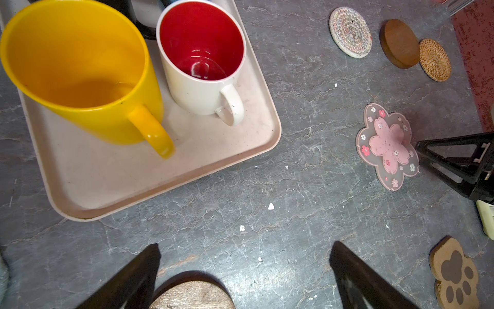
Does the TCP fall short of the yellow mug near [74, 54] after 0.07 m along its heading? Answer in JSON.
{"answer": true}
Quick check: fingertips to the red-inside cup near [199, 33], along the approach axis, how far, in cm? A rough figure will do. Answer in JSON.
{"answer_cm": 18}
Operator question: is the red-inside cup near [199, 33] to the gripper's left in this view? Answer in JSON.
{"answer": true}
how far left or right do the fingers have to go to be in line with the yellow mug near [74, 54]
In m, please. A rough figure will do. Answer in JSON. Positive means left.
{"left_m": 0.14}
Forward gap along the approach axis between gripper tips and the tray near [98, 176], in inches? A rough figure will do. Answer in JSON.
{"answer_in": 4}
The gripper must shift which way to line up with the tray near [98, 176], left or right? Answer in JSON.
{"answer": "left"}
